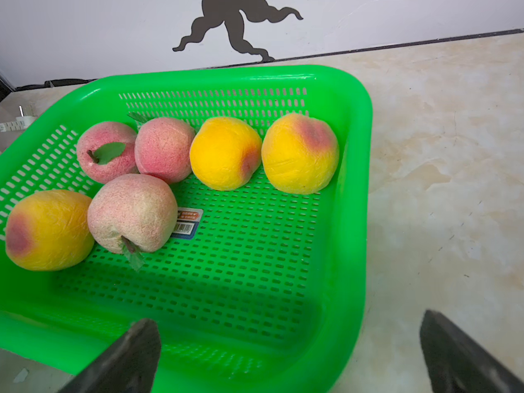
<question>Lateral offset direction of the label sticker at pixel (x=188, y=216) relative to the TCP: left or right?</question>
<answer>Left.</answer>
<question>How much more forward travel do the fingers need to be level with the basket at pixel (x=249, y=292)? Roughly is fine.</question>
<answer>12 cm.</answer>
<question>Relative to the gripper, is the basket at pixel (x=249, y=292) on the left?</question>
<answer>Yes.</answer>
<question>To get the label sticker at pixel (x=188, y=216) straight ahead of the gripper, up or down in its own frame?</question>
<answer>Down.</answer>
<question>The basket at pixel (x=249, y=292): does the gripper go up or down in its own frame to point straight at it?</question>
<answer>Down.</answer>
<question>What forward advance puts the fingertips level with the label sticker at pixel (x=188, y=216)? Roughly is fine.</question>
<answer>20 cm.</answer>
